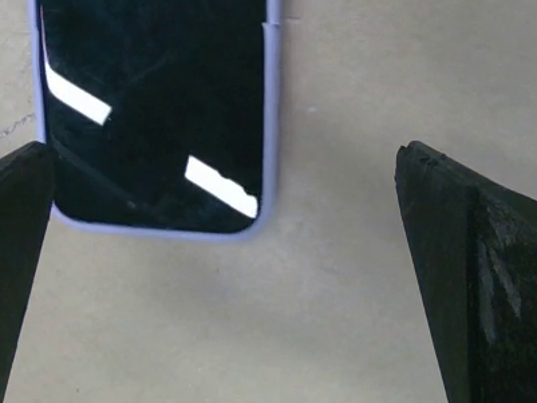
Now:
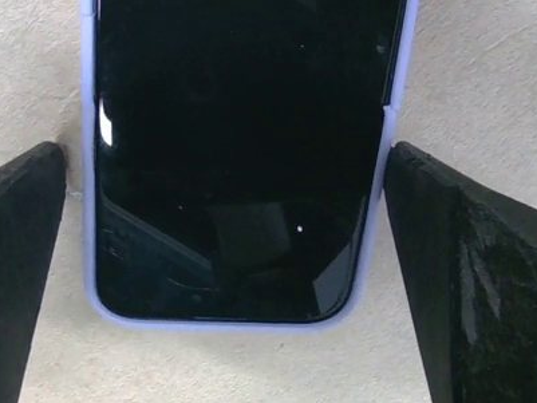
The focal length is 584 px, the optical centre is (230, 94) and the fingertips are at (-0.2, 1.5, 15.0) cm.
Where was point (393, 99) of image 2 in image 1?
[268, 17]
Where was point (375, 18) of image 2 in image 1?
out of view
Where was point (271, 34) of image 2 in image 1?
out of view
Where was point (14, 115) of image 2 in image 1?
out of view
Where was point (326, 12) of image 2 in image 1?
out of view
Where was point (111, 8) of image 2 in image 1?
out of view
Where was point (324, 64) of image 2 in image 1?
out of view
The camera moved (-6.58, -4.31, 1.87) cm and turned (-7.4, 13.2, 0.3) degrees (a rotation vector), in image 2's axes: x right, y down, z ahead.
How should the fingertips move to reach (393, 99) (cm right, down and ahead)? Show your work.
Match in image 1: (268, 17)
Lens distortion: small
With the camera's turn undone = (268, 17) rotated by (7.4, -13.2, -0.3) degrees = (131, -63)
Parallax in x = 131 - 393 = -262 px
Pixels from centre = 131 - 230 = -99 px
Depth = (focal length × move right - pixels from centre × move ahead) / parallax = (584 × (-6.58) - (-99) × 1.87) / (-262) = (-3842.72 - (-185.13)) / (-262) = -3657.59 / (-262) = 14.0 cm
Right of the camera = (x - centre x) × depth / focal length = (393 - 230) × 14.0 / 584 = 3.9 cm
Down from the camera = (y - centre y) × depth / focal length = (99 - 94) × 14.0 / 584 = 0.1 cm
From the fingertips = (right, down, depth) - fingertips = (3.9, 0.1, 14.0) - (-0.2, 1.5, 15.0) = (4.1, -1.4, -1.0) cm
Is that point where the fingertips would close? maybe
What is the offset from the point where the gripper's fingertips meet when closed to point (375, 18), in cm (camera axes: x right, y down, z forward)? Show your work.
Match in image 1: out of view, so can't triangulate
Depth ≈ 13.6 cm
Right of the camera = (x - centre x) × depth / focal length = (375 - 230) × 13.6 / 584 = 3.4 cm
Down from the camera = (y - centre y) × depth / focal length = (18 - 94) × 13.6 / 584 = -1.8 cm
From the fingertips = (right, down, depth) - fingertips = (3.4, -1.8, 13.6) - (-0.2, 1.5, 15.0) = (3.6, -3.3, -1.4) cm
Is that point where the fingertips would close? no
